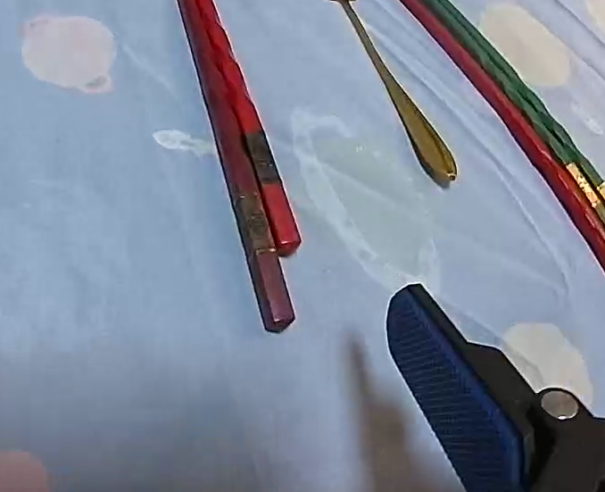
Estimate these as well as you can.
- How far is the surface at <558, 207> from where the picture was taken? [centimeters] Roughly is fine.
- Approx. 19 centimeters.
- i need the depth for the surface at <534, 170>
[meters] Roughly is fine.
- Approx. 0.20 meters.
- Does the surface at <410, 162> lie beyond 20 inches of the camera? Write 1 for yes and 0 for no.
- 0
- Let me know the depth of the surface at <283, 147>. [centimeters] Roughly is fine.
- Approx. 17 centimeters.
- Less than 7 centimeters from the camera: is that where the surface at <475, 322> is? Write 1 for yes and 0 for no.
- 0
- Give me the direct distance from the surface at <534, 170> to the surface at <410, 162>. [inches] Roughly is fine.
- Approx. 2 inches.
